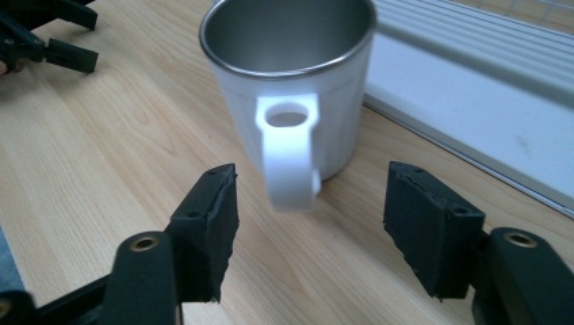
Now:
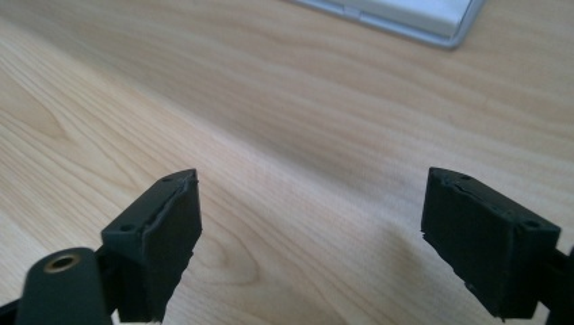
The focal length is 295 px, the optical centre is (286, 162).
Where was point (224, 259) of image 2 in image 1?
out of view
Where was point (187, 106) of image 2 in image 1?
[403, 279]
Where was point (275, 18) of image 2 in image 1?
[478, 192]
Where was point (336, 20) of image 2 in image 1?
[544, 209]
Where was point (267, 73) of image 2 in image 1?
hidden
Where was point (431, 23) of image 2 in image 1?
out of view
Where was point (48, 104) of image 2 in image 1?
[274, 245]
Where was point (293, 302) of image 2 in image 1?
out of view
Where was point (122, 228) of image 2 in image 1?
on the gripper
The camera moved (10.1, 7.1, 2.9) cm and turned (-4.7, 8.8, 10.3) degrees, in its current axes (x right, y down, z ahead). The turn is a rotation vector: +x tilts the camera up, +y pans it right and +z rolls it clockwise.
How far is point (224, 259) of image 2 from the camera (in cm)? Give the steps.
Match in image 1: out of view, so can't triangulate
Estimated depth ≈ 11.7 cm
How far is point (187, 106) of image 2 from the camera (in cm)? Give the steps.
Match in image 1: (403, 279)
Lens distortion: small
Corrected for the turn = (403, 279) rotated by (4.7, -8.8, -10.3) degrees = (366, 230)
Shift in x = 366 - 187 = 179 px
Pixels from centre = 366 - 286 = 80 px
Depth = (focal length * move right - pixels from centre * move ahead) / shift = (295 * 10.1 - 80 * 2.9) / 179 = (2979.5 - 232) / 179 = 2747.5 / 179 = 15.3 cm
